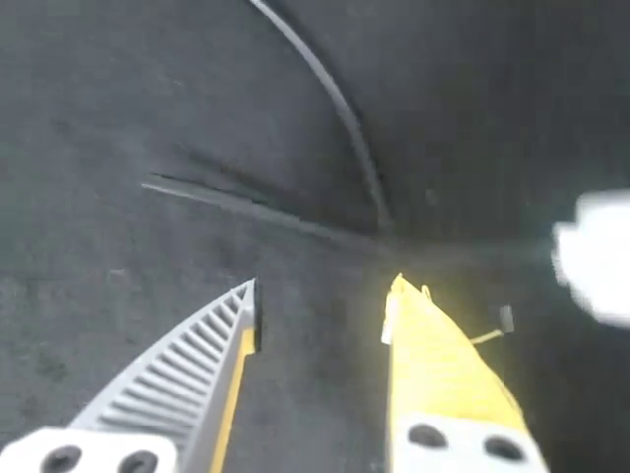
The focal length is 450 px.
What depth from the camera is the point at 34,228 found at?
15.7 cm

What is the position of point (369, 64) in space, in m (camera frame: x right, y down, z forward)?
(0.020, -0.051, 0.139)

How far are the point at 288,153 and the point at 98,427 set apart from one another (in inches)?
3.77

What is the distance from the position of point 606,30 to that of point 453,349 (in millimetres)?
110

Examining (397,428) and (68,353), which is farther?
(68,353)

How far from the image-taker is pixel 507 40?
135 millimetres

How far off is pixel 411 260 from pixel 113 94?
0.370ft

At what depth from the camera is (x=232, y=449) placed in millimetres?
173

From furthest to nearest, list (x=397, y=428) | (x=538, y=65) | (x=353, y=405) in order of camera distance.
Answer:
(x=353, y=405)
(x=538, y=65)
(x=397, y=428)

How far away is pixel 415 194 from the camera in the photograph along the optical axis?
0.485ft

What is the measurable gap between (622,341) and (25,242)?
212mm

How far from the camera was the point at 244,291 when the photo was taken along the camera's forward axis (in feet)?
0.401

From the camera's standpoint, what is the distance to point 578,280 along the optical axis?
5.93 inches

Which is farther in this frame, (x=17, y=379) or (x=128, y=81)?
(x=17, y=379)

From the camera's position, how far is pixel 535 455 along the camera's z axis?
0.070 m

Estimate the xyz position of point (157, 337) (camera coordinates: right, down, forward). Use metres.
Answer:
(-0.054, 0.040, 0.165)

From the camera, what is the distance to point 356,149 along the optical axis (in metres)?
0.145

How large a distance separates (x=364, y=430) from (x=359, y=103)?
0.117 meters

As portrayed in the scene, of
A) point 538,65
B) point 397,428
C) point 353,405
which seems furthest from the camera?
point 353,405

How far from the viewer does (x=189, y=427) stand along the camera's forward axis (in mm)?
79

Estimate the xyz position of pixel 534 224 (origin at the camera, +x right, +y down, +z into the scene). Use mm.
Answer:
(76, -1, 148)

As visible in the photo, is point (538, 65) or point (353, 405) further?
point (353, 405)

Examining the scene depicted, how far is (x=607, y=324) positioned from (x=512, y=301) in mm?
34
